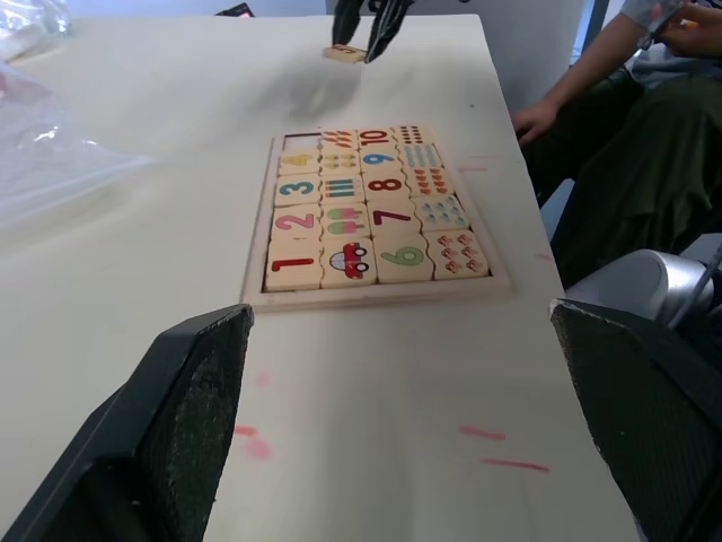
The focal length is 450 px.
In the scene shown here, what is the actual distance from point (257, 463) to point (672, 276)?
0.365 metres

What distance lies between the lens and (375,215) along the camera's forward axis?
0.260m

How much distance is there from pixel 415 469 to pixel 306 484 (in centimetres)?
3.7

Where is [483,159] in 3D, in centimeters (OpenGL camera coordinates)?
(9.0, 8.0, -32.3)

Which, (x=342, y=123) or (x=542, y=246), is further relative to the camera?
(x=342, y=123)

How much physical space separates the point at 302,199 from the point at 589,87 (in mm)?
864

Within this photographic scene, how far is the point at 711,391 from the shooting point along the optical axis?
62 millimetres

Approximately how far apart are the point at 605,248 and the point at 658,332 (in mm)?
780

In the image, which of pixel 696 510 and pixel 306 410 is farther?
pixel 306 410

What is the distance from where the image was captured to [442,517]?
0.139 m

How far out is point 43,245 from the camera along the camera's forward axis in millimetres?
252

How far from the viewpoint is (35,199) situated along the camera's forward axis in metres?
0.257

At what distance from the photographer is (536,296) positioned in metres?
0.215

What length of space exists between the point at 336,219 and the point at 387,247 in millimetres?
39

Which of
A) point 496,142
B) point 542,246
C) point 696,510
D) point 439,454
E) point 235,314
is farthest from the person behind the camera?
point 496,142

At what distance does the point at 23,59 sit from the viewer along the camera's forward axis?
1.774 feet

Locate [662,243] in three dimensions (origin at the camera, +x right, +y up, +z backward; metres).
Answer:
(0.501, 0.045, -0.727)

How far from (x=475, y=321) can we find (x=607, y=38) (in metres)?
0.949

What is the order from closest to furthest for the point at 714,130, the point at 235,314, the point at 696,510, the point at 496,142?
the point at 696,510 → the point at 235,314 → the point at 496,142 → the point at 714,130

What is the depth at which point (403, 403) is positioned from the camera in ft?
0.561

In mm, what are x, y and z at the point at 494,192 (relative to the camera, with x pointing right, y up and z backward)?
(88, 50, -288)

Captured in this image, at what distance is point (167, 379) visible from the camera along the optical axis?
0.206 feet
